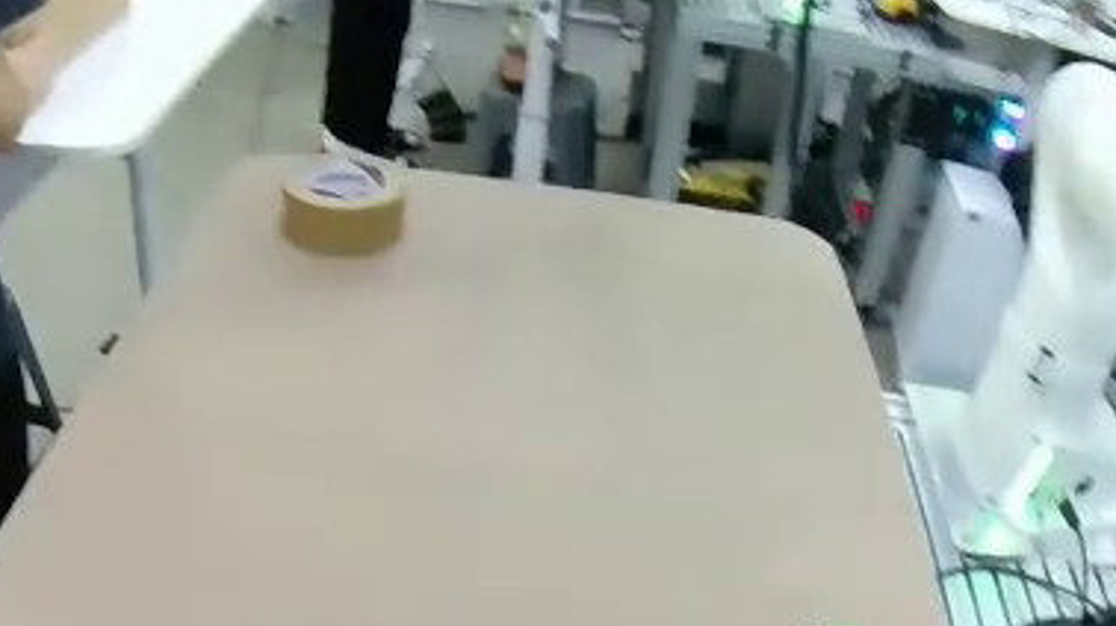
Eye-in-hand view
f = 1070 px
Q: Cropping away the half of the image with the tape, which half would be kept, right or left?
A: Right.
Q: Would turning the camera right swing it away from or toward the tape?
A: Away from.
